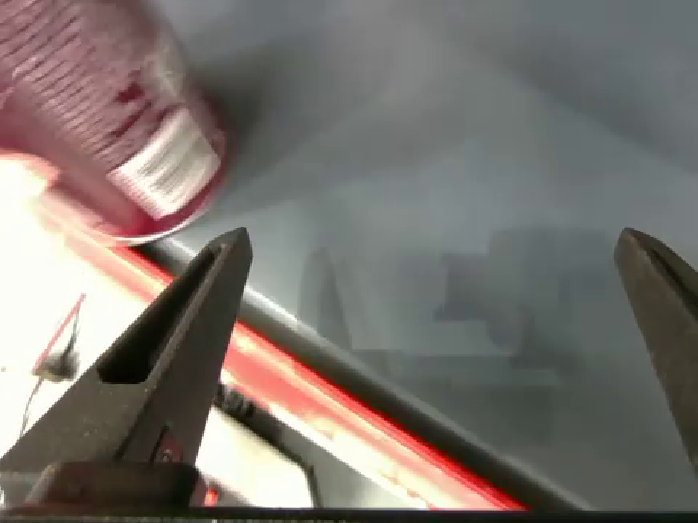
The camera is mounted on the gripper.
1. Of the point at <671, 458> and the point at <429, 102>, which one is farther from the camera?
The point at <429, 102> is deeper.
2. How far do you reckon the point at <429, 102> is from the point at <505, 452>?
It comes to 13.5 centimeters.
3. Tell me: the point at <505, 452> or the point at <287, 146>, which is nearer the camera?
The point at <505, 452>, it seems.
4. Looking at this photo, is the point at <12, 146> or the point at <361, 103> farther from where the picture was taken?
Looks like the point at <361, 103>.
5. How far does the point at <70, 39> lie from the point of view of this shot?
10.7 centimeters from the camera.
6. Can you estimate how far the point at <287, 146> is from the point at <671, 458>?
17.7 centimeters
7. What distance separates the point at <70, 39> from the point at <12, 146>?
approx 2.9 centimeters
